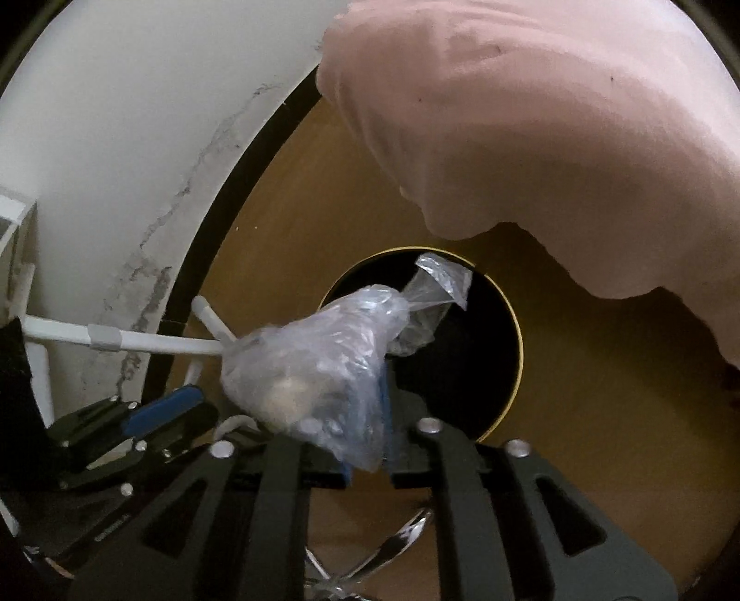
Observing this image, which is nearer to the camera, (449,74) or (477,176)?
(449,74)

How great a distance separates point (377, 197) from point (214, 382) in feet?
2.140

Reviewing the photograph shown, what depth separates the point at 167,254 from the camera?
67.1 cm

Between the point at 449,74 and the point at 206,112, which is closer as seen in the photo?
the point at 449,74

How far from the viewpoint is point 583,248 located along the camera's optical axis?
0.201 meters

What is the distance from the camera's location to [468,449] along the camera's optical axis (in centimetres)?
6.8

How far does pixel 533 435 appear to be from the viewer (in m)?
0.414

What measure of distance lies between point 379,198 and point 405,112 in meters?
0.416

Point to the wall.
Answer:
(116, 153)

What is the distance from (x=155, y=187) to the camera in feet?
1.781

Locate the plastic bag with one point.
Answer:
(319,370)

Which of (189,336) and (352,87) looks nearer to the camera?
(352,87)

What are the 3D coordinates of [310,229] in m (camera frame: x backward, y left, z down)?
(-0.666, 0.150, -0.178)

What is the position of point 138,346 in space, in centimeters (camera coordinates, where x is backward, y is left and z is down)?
(-42.7, 47.2, 8.8)

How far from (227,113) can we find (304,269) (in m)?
0.523

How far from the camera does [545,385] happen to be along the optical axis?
42.3 centimetres

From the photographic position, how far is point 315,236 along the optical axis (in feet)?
2.157

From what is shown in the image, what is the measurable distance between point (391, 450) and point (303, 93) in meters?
1.008

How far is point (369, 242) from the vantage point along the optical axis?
0.600 metres
